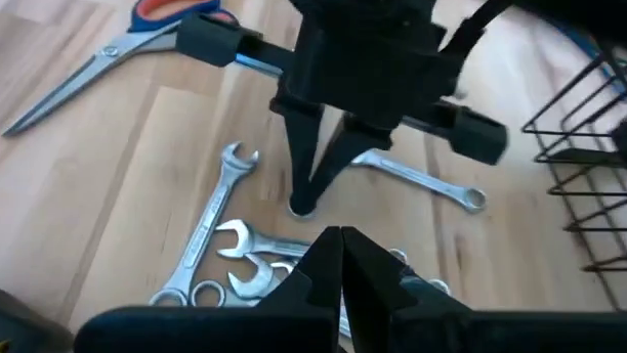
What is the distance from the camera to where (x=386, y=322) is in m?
0.06

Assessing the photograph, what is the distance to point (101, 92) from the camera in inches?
9.36

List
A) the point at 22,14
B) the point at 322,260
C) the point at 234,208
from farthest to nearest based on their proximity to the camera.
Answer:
the point at 22,14 > the point at 234,208 > the point at 322,260

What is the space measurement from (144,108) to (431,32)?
0.20m

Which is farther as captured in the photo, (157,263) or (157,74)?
(157,74)

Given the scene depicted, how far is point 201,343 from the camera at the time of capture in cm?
3.5

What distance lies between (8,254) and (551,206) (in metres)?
0.39

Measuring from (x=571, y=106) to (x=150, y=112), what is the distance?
16.80 inches

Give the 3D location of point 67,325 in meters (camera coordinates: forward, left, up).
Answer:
(0.167, 0.127, -0.077)

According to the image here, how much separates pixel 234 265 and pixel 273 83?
0.16m

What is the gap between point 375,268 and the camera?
0.07 m

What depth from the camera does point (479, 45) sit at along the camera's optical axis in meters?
0.38

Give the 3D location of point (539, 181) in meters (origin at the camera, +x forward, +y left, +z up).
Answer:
(0.302, -0.205, -0.005)

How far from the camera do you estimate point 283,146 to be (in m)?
0.25

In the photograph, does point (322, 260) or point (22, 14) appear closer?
point (322, 260)

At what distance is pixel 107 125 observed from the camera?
227mm

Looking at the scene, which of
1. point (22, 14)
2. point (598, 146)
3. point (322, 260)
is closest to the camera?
point (322, 260)

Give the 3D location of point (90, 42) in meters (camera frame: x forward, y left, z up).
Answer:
(0.256, 0.174, 0.105)

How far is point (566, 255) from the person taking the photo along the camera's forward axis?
0.883 feet

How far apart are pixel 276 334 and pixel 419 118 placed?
16.9cm

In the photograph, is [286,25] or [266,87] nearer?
[266,87]

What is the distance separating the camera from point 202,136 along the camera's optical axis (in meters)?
0.24

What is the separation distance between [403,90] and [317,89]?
3.5cm
